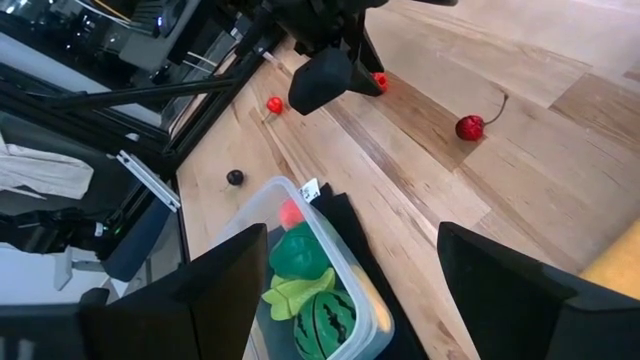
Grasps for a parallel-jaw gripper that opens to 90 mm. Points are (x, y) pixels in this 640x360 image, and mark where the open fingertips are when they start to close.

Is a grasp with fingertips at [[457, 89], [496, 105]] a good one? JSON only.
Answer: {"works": false, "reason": "misses"}

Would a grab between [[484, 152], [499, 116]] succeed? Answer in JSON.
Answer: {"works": false, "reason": "slips"}

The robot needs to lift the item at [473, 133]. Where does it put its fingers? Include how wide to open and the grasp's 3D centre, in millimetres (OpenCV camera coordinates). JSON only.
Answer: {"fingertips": [[463, 148], [480, 113]], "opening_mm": 35, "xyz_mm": [127, -44, 285]}

